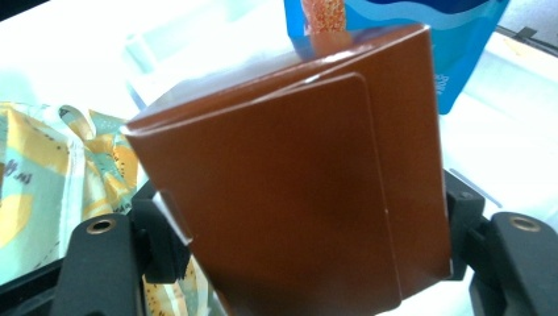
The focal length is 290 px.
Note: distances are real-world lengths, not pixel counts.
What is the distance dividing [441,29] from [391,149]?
13.2 centimetres

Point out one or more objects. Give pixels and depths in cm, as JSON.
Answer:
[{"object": "brown box", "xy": [296, 178], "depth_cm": 6.0}]

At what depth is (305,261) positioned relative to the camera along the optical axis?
68 mm

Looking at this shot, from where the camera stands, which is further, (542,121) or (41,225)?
(542,121)

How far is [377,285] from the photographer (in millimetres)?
73

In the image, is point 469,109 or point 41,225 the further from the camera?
point 469,109

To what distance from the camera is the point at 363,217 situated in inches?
2.58

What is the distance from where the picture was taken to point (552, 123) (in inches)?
7.08

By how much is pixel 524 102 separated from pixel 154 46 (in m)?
0.300

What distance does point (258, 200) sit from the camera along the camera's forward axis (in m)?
0.062

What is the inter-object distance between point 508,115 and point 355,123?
0.204 metres

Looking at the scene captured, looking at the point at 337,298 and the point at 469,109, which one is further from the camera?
the point at 469,109

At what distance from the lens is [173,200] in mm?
61

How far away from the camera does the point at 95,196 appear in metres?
0.122

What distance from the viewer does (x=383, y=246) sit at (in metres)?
0.069

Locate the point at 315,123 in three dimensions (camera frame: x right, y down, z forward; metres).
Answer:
(0.007, -0.007, 0.056)

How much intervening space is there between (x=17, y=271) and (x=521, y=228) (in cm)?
14.3

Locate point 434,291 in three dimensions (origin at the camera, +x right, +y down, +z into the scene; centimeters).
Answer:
(8.3, 7.1, 15.0)
